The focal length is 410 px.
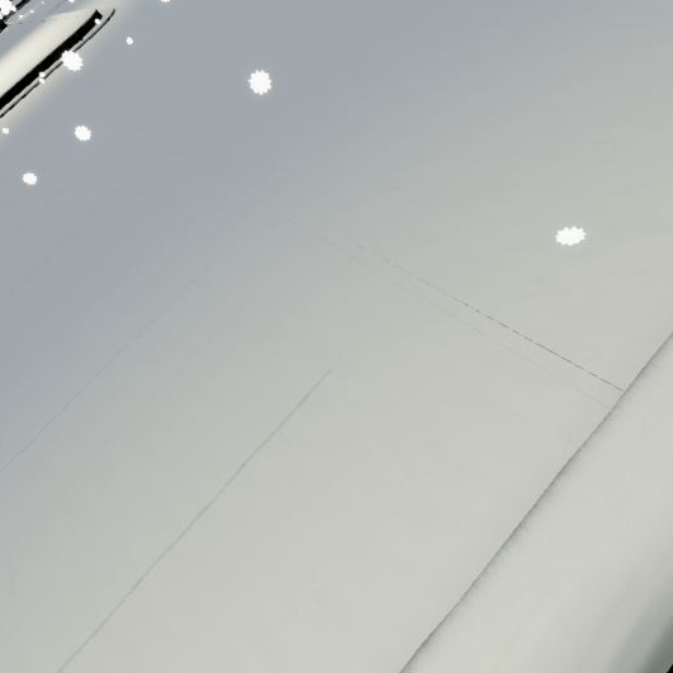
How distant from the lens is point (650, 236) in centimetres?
150

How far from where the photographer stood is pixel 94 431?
2.45m

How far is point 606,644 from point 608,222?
1428mm

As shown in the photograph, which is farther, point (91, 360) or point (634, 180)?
point (91, 360)

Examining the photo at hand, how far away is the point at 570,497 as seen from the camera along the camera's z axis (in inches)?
46.2

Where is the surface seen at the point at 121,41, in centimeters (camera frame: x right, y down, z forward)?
(-461, -635, 856)

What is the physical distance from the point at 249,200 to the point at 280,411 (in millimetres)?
1722

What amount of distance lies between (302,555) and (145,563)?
2.61 ft

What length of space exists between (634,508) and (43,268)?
4876 mm

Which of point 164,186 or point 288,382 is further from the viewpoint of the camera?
point 164,186

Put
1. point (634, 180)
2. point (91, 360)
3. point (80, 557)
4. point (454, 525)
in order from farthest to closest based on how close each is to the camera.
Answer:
1. point (91, 360)
2. point (80, 557)
3. point (634, 180)
4. point (454, 525)

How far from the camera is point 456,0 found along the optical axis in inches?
119

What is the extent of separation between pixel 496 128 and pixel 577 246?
950 mm

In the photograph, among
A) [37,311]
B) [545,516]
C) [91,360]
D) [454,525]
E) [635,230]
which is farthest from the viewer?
[37,311]

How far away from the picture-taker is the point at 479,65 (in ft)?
8.17

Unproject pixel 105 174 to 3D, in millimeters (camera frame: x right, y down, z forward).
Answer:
(-2650, -1877, 4674)

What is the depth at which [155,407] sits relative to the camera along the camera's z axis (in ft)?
7.59

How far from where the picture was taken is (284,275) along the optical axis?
235 centimetres

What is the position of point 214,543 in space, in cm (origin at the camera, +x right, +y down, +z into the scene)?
(-50, 85, 174)

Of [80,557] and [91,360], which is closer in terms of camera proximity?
[80,557]

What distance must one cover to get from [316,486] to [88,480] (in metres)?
1.43

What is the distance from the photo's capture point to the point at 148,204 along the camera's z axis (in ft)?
12.1

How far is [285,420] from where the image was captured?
1867mm
